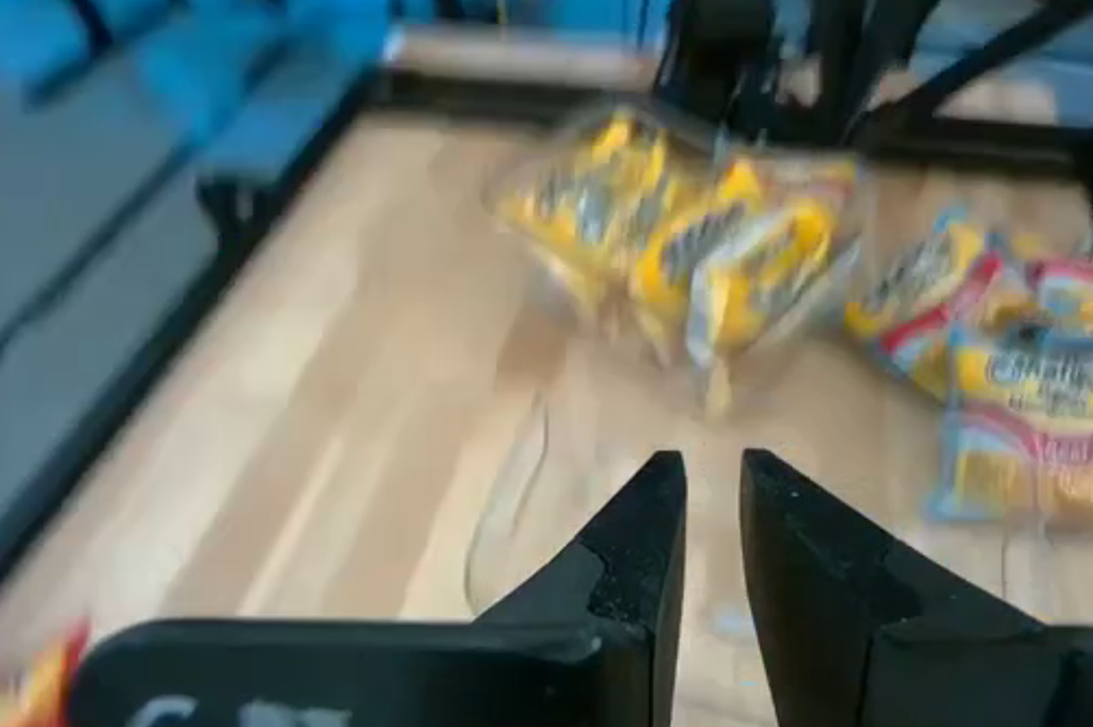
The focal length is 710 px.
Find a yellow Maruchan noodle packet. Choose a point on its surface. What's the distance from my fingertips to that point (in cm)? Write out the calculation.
Where the fingertips would meet: at (707, 476), depth ≈ 11.0 cm
Yellow Maruchan noodle packet: at (1044, 421), depth ≈ 42.4 cm
Forward = object depth − fingertip depth = 42.4 − 11.0 = 31.4 cm
Right of the fingertips ≈ 23.3 cm
Down from the fingertips ≈ 2.2 cm
Straight-line distance = √(forward² + right² + down²) = √(31.4² + 23.3² + 2.2²) = 39.2 cm
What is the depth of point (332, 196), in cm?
65.7
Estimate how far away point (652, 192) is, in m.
0.52
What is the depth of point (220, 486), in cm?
46.7
